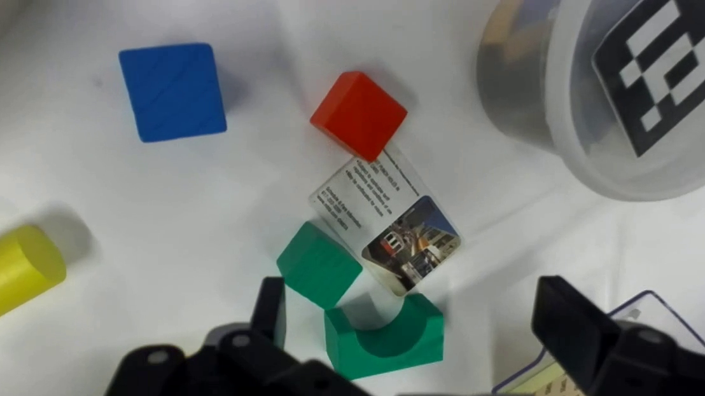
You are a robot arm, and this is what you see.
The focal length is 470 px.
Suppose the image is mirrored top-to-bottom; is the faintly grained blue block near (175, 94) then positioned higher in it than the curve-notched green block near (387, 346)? No
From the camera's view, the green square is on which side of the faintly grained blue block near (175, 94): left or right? Right
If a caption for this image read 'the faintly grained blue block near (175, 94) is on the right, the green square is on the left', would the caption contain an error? Yes
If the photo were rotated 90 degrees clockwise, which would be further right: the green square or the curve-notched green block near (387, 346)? The green square
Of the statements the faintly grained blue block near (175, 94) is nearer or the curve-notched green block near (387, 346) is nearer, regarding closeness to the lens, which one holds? The faintly grained blue block is nearer
